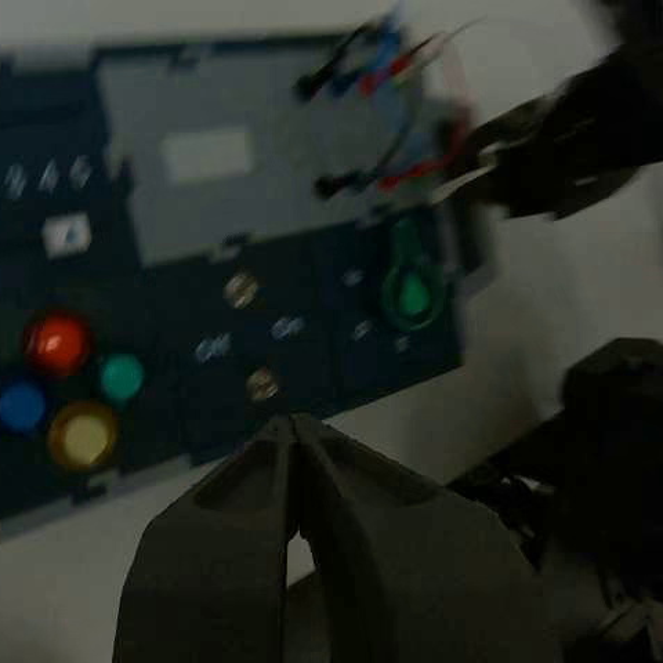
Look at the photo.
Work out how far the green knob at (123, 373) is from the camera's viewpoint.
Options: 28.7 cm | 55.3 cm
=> 28.7 cm
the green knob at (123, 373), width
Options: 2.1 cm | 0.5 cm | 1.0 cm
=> 2.1 cm
